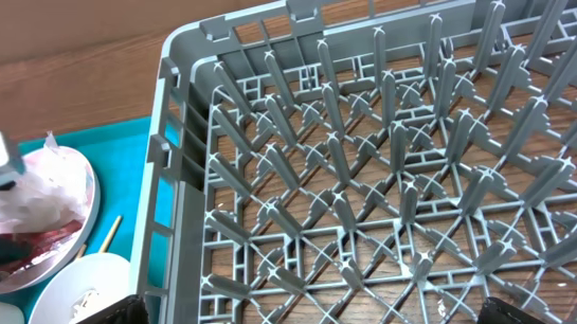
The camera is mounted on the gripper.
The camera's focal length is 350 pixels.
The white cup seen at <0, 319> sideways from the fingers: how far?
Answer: 322 mm left
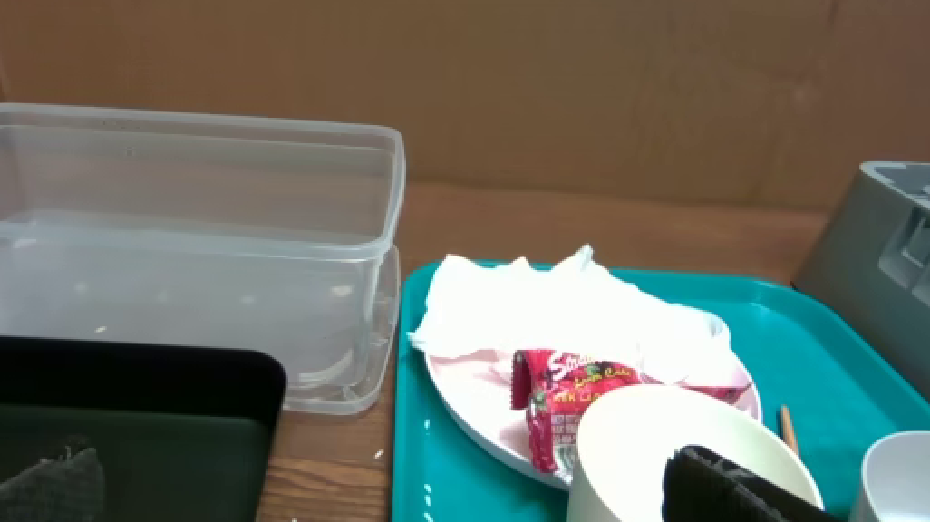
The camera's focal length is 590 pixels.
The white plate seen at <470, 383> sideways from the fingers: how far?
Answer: 47 mm right
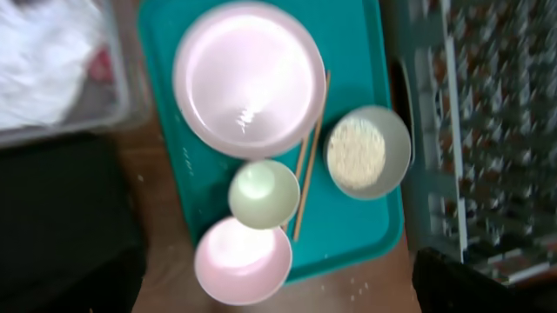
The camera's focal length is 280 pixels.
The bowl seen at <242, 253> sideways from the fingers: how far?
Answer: 52 mm left
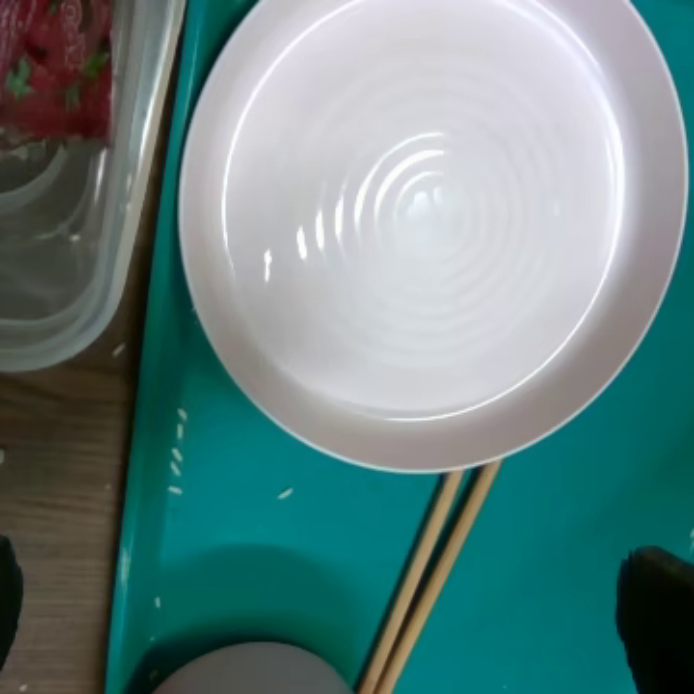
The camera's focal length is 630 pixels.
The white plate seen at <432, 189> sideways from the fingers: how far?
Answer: 40 mm right
